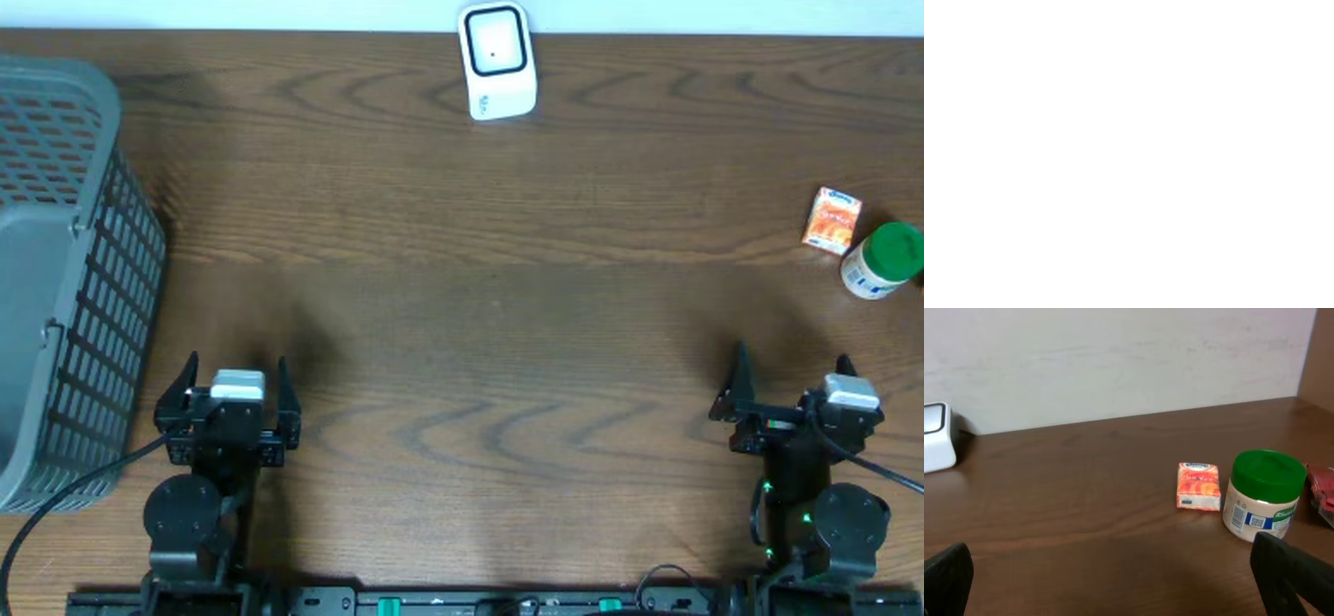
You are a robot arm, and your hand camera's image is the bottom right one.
Q: how much to nudge the hand left or right for the green lid at (1264, 495)
Reply in plain English.
A: Around 15.3 cm to the right.
Q: Along the viewing direction, how far away is the small orange box at (1199, 486)? Reply in plain English.
A: About 34.6 cm.
Q: Should the end effector go left or right so it's aligned with the small orange box at (1199, 486)? Reply in plain English.
A: Right for the small orange box at (1199, 486).
Q: how far is the green lid at (1264, 495) in front of gripper along the direction its pointing
Reply in plain English.
A: Roughly 15.9 cm.
